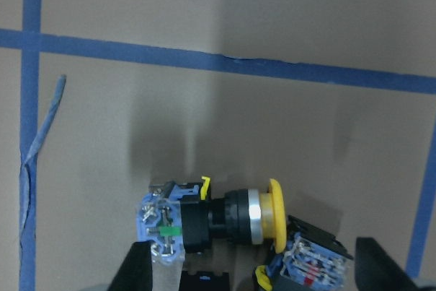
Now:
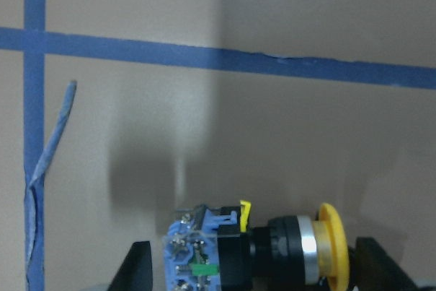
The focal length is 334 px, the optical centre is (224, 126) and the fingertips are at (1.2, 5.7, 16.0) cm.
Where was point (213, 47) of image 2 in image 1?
[181, 48]
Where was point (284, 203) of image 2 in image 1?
[240, 180]
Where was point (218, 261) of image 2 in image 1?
[180, 224]
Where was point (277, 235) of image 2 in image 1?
[229, 203]
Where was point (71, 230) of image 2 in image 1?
[60, 202]
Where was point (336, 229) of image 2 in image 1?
[277, 198]
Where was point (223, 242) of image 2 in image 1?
[185, 208]
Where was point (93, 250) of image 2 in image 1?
[78, 220]
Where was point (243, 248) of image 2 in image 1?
[201, 213]
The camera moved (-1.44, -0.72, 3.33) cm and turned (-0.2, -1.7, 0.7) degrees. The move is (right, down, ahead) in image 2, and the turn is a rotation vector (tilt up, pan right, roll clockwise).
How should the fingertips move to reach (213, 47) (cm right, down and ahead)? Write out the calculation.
Match in image 1: (181, 48)
Lens distortion: small
Corrected for the turn = (181, 48) rotated by (0.2, 1.7, -0.7) degrees = (190, 48)
Disparity in x = 190 − 213 = -23 px
Pixels from centre = 190 − 224 = -34 px
Depth = (focal length × move right − pixels from centre × move ahead) / disparity = (334 × (-1.44) − (-34) × 3.33) / (-23) = (-480.96 − (-113.22)) / (-23) = -367.74 / (-23) = 16.0 cm
Right of the camera = (x − centre x) × depth / focal length = (213 − 224) × 16.0 / 334 = -0.5 cm
Down from the camera = (y − centre y) × depth / focal length = (47 − 126) × 16.0 / 334 = -3.8 cm
From the fingertips = (right, down, depth) − fingertips = (-0.5, -3.8, 16.0) − (1.2, 5.7, 16.0) = (-1.7, -9.5, 0.0) cm
Would closing now pinch that exact spot? no
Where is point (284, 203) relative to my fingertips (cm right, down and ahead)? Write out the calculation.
Match in image 1: (240, 180)
Lens distortion: small
Corrected for the turn = (240, 180) rotated by (0.2, 1.7, -0.7) degrees = (251, 179)
Disparity in x = 251 − 284 = -33 px
Pixels from centre = 251 − 224 = 27 px
Depth = (focal length × move right − pixels from centre × move ahead) / disparity = (334 × (-1.44) − 27 × 3.33) / (-33) = (-480.96 − 89.91) / (-33) = -570.87 / (-33) = 17.3 cm
Right of the camera = (x − centre x) × depth / focal length = (284 − 224) × 17.3 / 334 = 3.1 cm
Down from the camera = (y − centre y) × depth / focal length = (203 − 126) × 17.3 / 334 = 4.0 cm
From the fingertips = (right, down, depth) − fingertips = (3.1, 4.0, 17.3) − (1.2, 5.7, 16.0) = (1.9, -1.7, 1.3) cm
Would closing now pinch that exact spot? maybe
